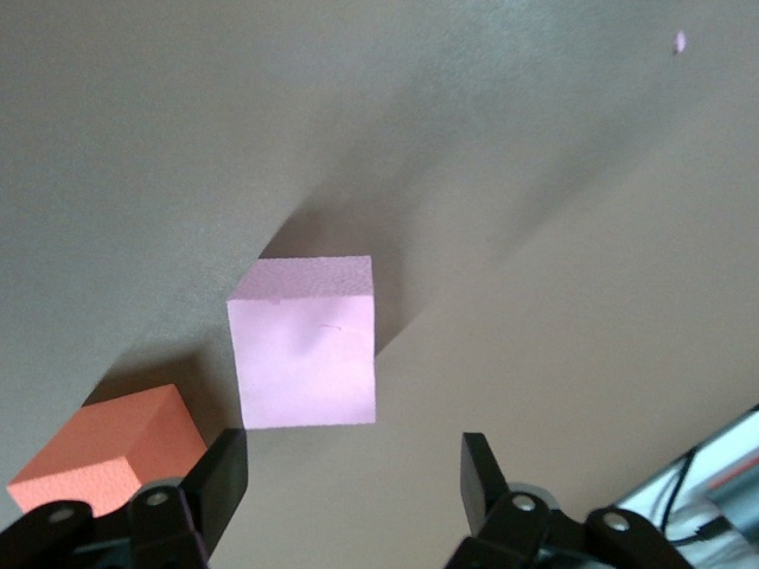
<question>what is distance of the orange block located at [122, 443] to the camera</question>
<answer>Maybe 21.6 cm.</answer>
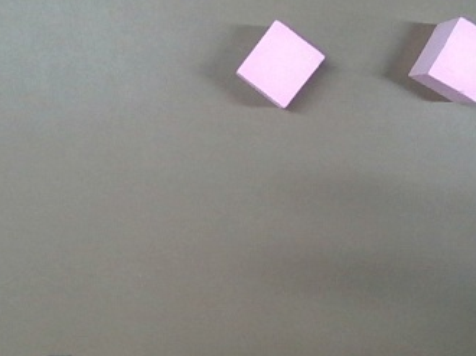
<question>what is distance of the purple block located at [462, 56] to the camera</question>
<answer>Maybe 54.5 cm.</answer>
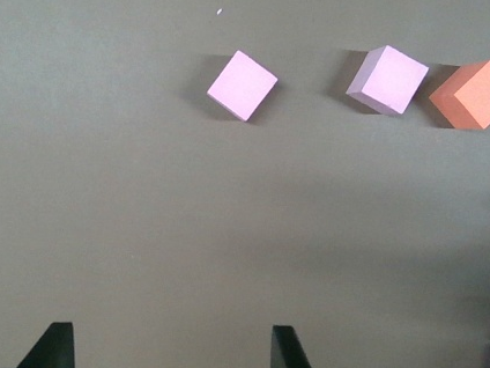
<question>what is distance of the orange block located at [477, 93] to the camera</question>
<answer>Maybe 54.4 cm.</answer>
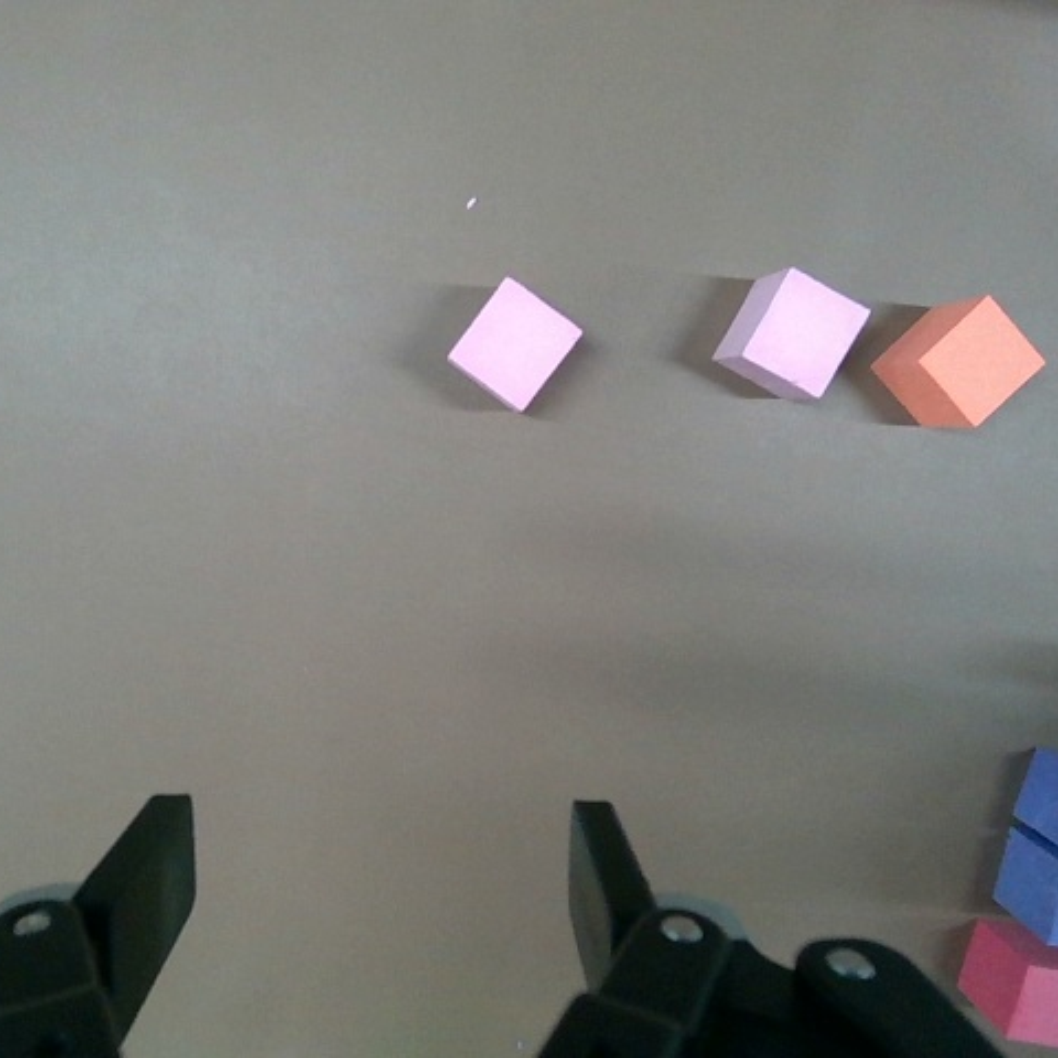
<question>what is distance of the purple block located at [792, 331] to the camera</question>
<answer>Maybe 54.2 cm.</answer>
